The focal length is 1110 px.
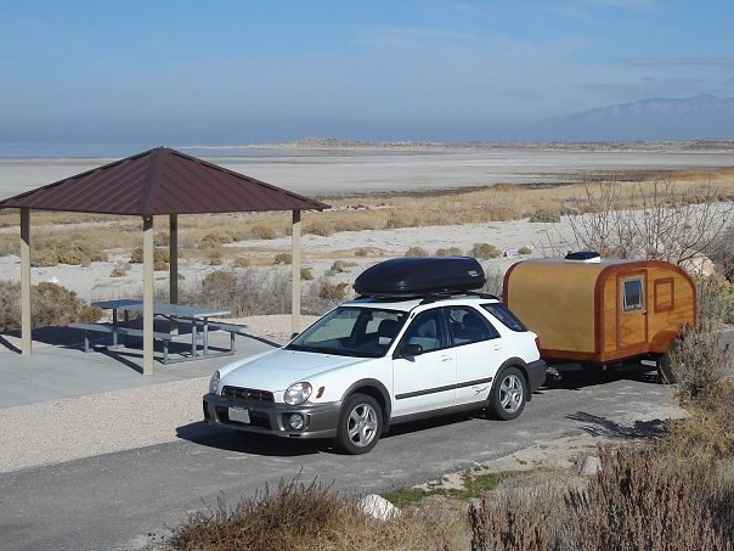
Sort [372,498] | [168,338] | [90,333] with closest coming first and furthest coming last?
[372,498] < [168,338] < [90,333]

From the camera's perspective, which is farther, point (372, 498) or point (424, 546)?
point (372, 498)

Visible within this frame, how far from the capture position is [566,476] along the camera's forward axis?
30.5 ft

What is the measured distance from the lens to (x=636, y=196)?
65952mm

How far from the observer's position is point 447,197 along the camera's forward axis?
71.6 metres

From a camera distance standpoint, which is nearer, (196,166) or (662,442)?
(662,442)

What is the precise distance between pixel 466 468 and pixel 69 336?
391 inches

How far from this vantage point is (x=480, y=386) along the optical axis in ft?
38.4

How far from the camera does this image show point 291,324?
18.9 meters

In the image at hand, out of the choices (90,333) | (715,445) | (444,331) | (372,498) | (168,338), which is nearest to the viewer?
(372,498)

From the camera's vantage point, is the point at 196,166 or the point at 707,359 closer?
the point at 707,359

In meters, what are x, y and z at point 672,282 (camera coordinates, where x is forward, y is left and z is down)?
(14.08, -3.91, 0.09)

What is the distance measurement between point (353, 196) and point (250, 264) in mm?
45747

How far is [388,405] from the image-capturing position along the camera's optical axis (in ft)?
35.3

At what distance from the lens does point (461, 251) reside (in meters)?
37.3

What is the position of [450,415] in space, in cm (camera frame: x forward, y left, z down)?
(1243, -93, 156)

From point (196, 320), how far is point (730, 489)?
960 cm

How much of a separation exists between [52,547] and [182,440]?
3.53 m

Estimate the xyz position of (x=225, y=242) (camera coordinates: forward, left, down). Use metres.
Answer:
(42.70, 5.39, -1.25)

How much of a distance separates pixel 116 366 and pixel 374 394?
5515 mm

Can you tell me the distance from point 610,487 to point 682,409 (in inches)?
248

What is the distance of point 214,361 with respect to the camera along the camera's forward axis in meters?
15.4

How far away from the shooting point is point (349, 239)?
43.3 meters
